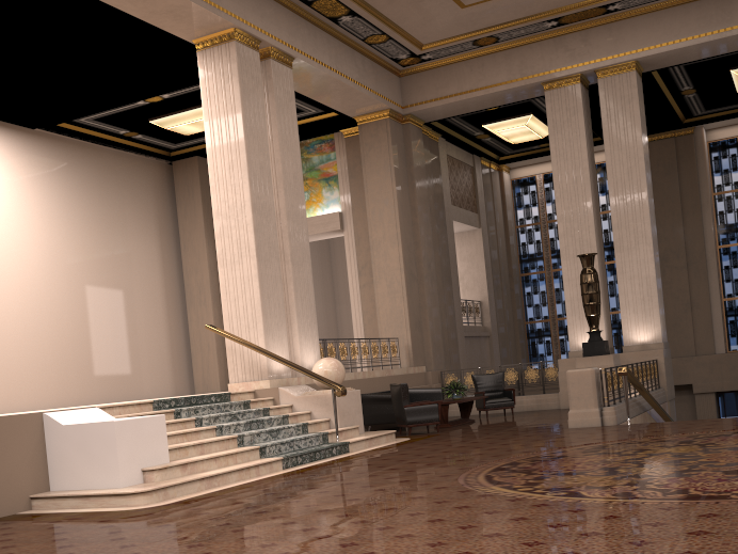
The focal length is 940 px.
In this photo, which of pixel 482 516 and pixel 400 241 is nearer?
pixel 482 516

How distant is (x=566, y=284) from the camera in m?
18.6

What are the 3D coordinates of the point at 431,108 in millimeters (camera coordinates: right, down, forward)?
(1266, -3427, 19918)

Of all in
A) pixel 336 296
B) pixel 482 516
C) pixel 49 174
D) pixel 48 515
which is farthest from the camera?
pixel 336 296

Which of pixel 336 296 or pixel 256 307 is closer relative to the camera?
pixel 256 307

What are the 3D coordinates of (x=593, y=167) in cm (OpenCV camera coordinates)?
(438, -212, 1903)

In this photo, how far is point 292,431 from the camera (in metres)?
12.4

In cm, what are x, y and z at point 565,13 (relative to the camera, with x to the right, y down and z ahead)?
(357, -476, 1800)

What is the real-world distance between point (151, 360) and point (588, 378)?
1069 cm

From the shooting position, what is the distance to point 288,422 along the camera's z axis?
12921mm

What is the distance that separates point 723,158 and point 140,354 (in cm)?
1527

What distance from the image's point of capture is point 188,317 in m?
21.5

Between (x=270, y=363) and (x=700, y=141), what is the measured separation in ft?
48.7

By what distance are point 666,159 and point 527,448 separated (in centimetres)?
1573

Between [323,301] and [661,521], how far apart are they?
23068 mm

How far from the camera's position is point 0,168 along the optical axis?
1726 cm

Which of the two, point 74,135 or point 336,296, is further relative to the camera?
point 336,296

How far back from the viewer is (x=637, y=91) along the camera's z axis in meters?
18.3

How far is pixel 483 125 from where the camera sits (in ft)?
72.9

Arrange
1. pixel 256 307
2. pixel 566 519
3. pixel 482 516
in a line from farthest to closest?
pixel 256 307, pixel 482 516, pixel 566 519

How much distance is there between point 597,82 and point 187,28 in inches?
352

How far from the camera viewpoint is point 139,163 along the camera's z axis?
69.1 feet

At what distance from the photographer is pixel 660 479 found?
7208 mm
